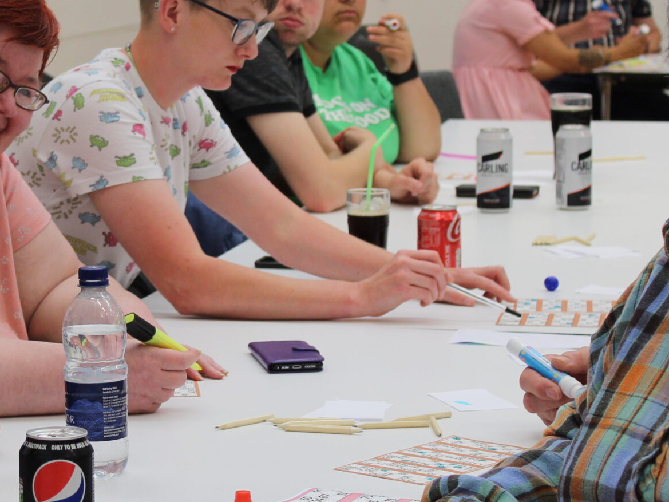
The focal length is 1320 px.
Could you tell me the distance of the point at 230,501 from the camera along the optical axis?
57.4 inches

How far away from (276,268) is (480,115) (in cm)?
321

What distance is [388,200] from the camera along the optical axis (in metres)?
2.99

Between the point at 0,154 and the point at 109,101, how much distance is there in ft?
1.07

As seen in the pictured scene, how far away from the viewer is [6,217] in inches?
81.1

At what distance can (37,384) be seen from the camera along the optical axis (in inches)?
67.5

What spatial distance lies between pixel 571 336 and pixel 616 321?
778mm

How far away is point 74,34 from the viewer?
6440 millimetres

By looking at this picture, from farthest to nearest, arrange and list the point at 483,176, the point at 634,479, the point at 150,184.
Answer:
the point at 483,176 > the point at 150,184 > the point at 634,479

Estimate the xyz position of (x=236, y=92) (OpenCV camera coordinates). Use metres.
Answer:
(-0.25, -0.41, 3.40)

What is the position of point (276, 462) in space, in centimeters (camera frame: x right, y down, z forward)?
(-7, 25, 159)

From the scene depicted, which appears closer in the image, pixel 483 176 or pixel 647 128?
pixel 483 176

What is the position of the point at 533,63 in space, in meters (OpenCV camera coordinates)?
(0.87, -0.83, 5.94)

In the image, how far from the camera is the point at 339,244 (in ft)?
8.51

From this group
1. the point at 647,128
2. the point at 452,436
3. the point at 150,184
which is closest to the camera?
the point at 452,436

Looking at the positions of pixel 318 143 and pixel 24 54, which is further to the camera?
pixel 318 143

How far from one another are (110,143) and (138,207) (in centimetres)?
12

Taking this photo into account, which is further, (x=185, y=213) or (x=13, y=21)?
(x=185, y=213)

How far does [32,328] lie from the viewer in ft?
7.02

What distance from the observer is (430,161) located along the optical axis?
414cm

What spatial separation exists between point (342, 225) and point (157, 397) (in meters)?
1.53

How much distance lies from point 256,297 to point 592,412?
99cm

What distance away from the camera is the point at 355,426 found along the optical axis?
67.5 inches
